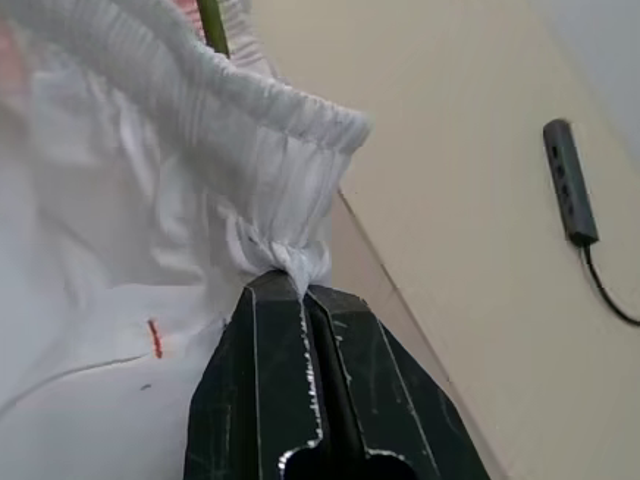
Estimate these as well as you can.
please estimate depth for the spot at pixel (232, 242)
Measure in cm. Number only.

10

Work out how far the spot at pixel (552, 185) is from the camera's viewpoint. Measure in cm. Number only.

53

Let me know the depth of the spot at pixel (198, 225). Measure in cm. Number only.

10

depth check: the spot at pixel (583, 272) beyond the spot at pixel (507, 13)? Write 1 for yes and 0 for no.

0

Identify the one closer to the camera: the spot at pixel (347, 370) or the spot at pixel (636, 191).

spot at pixel (347, 370)

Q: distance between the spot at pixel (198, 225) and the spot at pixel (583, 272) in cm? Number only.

46

